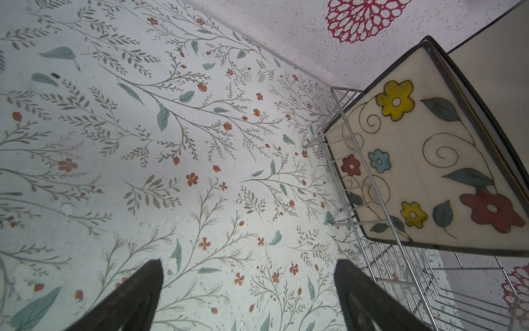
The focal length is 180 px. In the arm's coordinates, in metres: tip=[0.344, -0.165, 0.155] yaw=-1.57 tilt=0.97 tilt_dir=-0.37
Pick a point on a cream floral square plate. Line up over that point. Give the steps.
Cream floral square plate: pixel (429, 171)
Going straight down, the gripper lands at: (185, 260)
Gap right in the image ≈ 0.240 m
Gap up in the image ≈ 0.089 m
Image right, in the arm's axes = (cos(yaw), sin(yaw)) = (cos(-1.57), sin(-1.57)) = (0.001, -1.000)
Image up, in the arm's axes = (-sin(yaw), cos(yaw)) = (1.000, 0.001)
Move = gap right * image right + gap up * image up = 0.240 * (0.001, -1.000) + 0.089 * (1.000, 0.001) = (0.089, -0.240) m
Goal = tip + move = (0.344, -0.165) + (0.089, -0.240) = (0.433, -0.405) m
Length of the move = sqrt(0.089^2 + (-0.240)^2) = 0.256 m
Lined up before moving (within 0.02 m)? 0.256 >= 0.02, so no
